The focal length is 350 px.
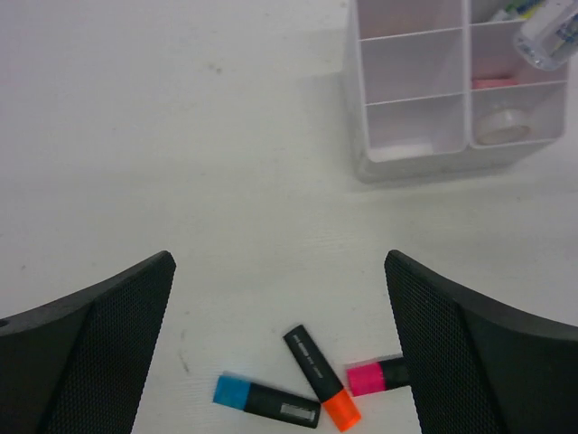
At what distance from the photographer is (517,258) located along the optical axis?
1.228 feet

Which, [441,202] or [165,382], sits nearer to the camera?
[165,382]

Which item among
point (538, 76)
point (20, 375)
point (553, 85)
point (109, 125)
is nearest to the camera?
point (20, 375)

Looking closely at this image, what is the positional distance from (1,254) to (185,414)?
27.2 centimetres

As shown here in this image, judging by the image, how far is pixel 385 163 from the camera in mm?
336

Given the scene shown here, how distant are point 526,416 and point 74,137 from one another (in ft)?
1.60

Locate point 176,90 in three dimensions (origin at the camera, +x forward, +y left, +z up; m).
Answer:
(0.428, 0.144, 0.157)

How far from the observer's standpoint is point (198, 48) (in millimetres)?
439

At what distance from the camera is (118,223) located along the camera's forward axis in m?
0.39

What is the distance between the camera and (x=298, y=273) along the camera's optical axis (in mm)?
377

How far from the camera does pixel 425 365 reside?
0.10 meters

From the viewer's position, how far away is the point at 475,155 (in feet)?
1.13

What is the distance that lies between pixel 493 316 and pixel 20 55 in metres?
0.58

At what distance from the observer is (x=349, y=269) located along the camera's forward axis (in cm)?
37.6

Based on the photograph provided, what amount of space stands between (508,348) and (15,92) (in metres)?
0.56

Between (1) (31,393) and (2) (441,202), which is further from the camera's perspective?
(2) (441,202)

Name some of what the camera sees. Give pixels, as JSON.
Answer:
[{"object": "tape ring", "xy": [501, 126]}]

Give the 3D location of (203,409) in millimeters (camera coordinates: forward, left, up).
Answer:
(351, 91, -190)
